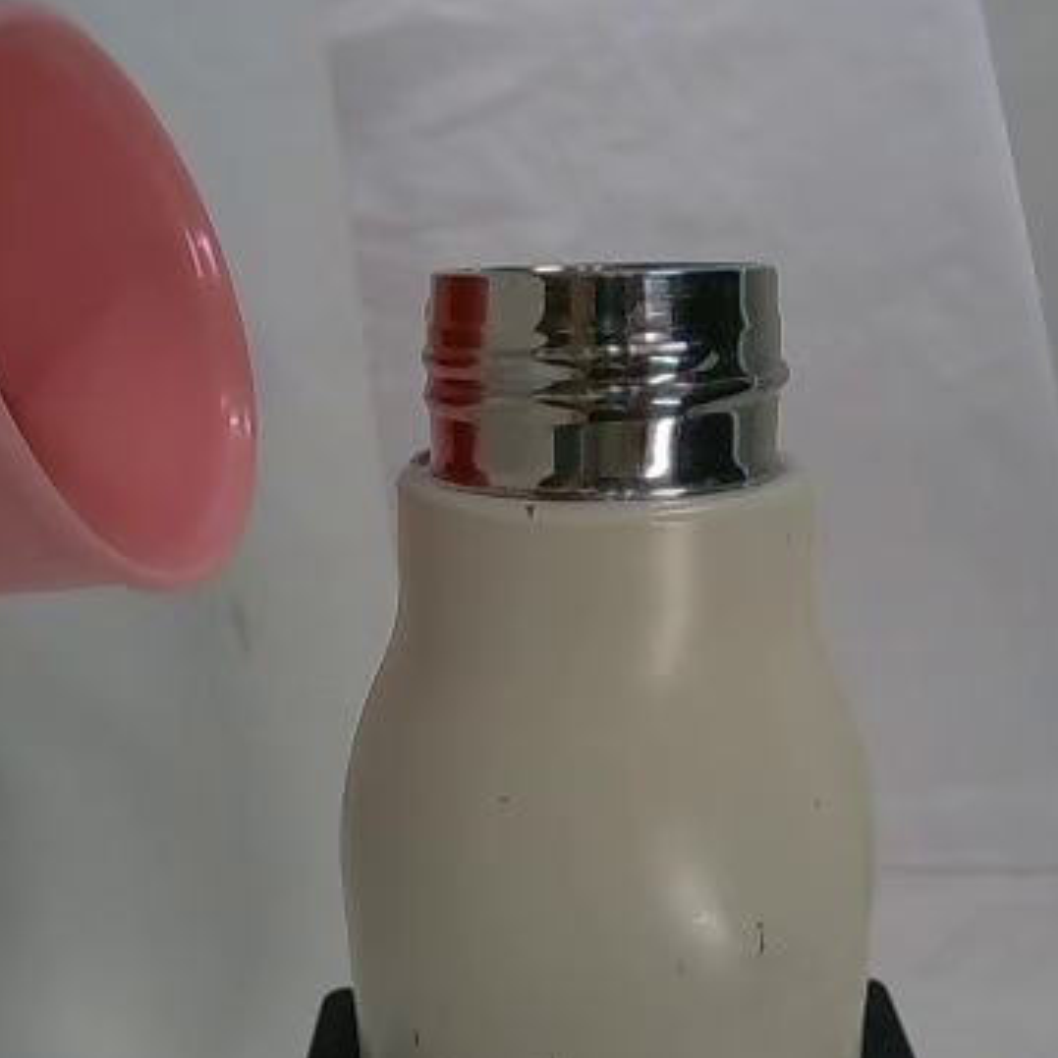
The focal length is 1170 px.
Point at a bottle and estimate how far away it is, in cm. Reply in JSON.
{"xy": [605, 820], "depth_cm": 12.0}
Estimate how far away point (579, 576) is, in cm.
11.6
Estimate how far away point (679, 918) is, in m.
0.122
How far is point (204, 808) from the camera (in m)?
0.308
